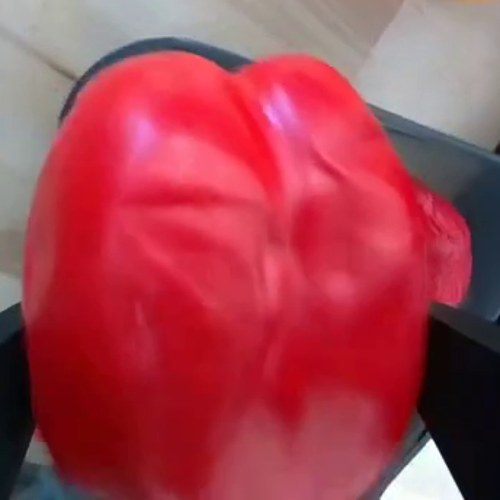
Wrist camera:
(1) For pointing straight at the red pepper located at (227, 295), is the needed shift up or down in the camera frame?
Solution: Up, in its own frame.
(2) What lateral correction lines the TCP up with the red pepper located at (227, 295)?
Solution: Approximately 0.5 cm to the left.
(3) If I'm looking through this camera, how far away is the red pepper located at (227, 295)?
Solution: 7.4 cm or so.
